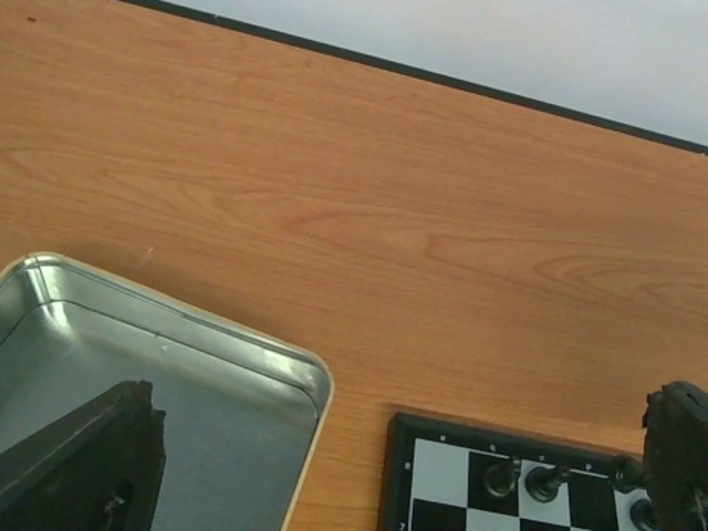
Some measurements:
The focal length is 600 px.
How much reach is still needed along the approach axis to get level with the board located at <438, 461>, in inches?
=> Approximately 7.1 in
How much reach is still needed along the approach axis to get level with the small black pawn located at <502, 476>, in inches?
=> Approximately 6.8 in
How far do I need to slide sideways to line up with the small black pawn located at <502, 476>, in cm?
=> Right by 5.6 cm
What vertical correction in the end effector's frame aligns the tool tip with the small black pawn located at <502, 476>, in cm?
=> Down by 21.2 cm
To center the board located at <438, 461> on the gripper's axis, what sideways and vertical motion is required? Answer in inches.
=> Right by 0.8 in, down by 8.2 in
